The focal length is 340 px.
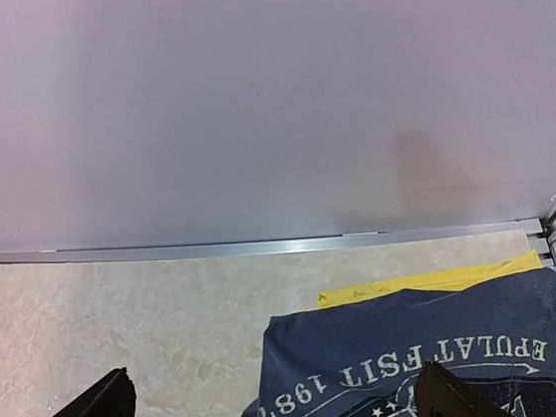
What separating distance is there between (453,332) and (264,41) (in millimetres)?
244

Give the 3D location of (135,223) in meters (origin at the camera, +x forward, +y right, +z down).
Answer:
(0.409, -0.183, 0.019)

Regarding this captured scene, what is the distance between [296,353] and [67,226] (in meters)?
0.379

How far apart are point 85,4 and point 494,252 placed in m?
0.456

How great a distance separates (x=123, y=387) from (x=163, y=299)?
33.2 centimetres

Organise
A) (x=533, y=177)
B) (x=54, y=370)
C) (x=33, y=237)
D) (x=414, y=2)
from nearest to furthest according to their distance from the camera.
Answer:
(x=414, y=2) → (x=533, y=177) → (x=54, y=370) → (x=33, y=237)

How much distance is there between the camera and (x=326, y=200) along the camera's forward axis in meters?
0.352

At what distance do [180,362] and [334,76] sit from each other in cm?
32.7

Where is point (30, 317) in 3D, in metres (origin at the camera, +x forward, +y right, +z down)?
(0.422, -0.394, 0.172)

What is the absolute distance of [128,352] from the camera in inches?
14.26

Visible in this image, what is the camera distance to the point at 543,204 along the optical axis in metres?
0.335

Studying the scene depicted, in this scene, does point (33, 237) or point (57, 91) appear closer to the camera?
point (57, 91)

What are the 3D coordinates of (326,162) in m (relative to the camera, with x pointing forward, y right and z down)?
(0.307, 0.044, -0.042)

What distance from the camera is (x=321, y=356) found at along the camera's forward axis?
9.23 inches

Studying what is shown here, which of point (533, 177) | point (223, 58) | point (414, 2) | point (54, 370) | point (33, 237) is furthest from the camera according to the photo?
point (33, 237)

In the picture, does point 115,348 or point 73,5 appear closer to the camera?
point 73,5

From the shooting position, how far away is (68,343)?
0.383 m

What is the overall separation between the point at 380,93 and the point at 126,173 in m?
0.257

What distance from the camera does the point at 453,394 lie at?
0.230 ft

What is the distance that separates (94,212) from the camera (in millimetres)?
394

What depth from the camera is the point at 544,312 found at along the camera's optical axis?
0.676ft

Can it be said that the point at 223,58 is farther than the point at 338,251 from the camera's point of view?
No

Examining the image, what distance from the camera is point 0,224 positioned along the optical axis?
44.1cm
